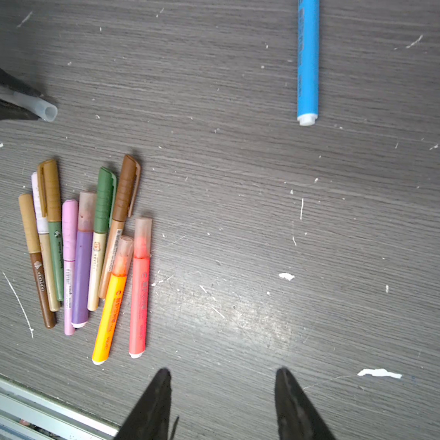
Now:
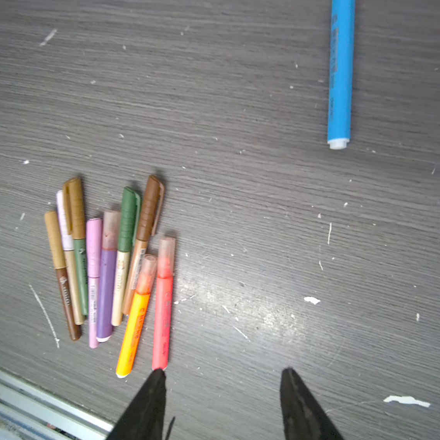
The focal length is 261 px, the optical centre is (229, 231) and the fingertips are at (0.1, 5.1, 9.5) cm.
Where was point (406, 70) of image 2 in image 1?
[368, 50]
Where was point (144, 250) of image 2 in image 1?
[121, 230]
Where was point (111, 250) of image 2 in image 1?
[87, 231]
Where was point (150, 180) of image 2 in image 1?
[126, 159]
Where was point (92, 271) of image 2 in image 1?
[67, 254]
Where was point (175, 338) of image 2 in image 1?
[153, 321]
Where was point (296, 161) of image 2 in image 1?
[268, 139]
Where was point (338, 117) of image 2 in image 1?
[306, 95]
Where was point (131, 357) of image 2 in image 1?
[108, 343]
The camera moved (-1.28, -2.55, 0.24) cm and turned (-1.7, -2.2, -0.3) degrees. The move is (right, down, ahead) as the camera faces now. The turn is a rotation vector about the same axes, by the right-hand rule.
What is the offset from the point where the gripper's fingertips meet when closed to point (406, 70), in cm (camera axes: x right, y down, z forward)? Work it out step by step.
In image 1: (368, 50)
Lens distortion: small
With the camera's turn undone = (368, 50) rotated by (1.7, 2.2, 0.3) degrees = (385, 35)
Shift in y = 35 − 70 = -35 px
Pixels from centre = 35 − 231 = -196 px
Depth = (focal length × move down − pixels from centre × move ahead) / shift = (261 × (-2.55) − (-196) × 0.24) / (-35) = (-665.55 − (-47.04)) / (-35) = -618.51 / (-35) = 17.7 cm
Right of the camera ≈ 12.0 cm
Down from the camera ≈ -10.2 cm
Offset = (right, down, depth) − fingertips = (12.0, -10.2, 17.7) − (0.1, 5.1, 9.5) = (11.9, -15.3, 8.2) cm
Between the fingers? no
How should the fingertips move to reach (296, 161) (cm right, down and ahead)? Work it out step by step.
In image 1: (268, 139)
Lens distortion: small
With the camera's turn undone = (268, 139) rotated by (1.7, 2.2, 0.3) degrees = (279, 130)
Shift in y = 130 − 161 = -31 px
Pixels from centre = 130 − 231 = -101 px
Depth = (focal length × move down − pixels from centre × move ahead) / shift = (261 × (-2.55) − (-101) × 0.24) / (-31) = (-665.55 − (-24.24)) / (-31) = -641.31 / (-31) = 20.7 cm
Right of the camera ≈ 5.3 cm
Down from the camera ≈ -5.2 cm
Offset = (right, down, depth) − fingertips = (5.3, -5.2, 20.7) − (0.1, 5.1, 9.5) = (5.2, -10.3, 11.2) cm
Between the fingers? no
